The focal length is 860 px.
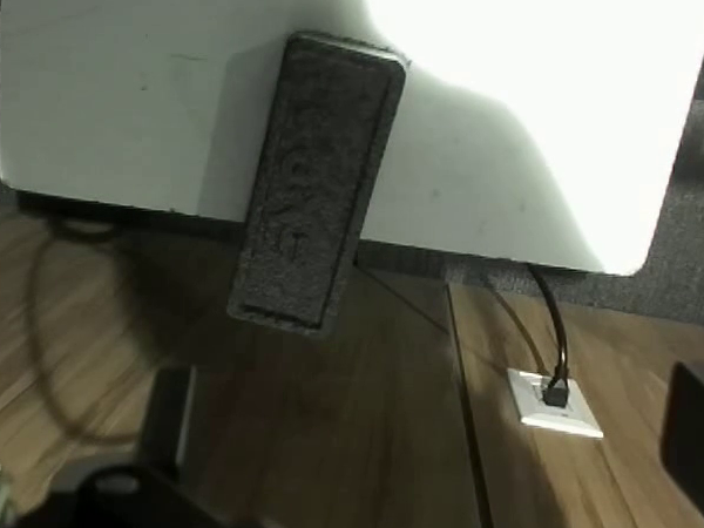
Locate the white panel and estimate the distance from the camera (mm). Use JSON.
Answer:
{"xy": [108, 96], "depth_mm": 385}

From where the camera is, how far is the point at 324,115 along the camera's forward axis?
1.201 feet

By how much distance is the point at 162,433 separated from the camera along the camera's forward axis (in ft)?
0.407

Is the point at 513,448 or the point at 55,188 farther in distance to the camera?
the point at 513,448

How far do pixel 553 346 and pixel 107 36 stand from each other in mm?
913

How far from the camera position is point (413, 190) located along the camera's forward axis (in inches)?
15.38

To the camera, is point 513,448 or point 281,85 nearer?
point 281,85

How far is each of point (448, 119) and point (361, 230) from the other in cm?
6.3

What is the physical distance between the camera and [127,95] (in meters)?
0.384

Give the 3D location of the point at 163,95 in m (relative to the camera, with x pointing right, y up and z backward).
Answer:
(-0.085, 0.075, -0.383)

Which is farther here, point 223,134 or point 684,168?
point 684,168

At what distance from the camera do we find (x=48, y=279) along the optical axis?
3.527 ft

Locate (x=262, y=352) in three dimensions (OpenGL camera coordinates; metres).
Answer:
(-0.103, -0.101, -0.972)

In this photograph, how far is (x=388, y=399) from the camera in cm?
90.9

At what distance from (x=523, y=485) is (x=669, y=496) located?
5.83 inches

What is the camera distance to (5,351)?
84.2 cm

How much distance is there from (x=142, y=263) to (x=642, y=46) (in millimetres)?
946

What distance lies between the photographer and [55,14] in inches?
14.86
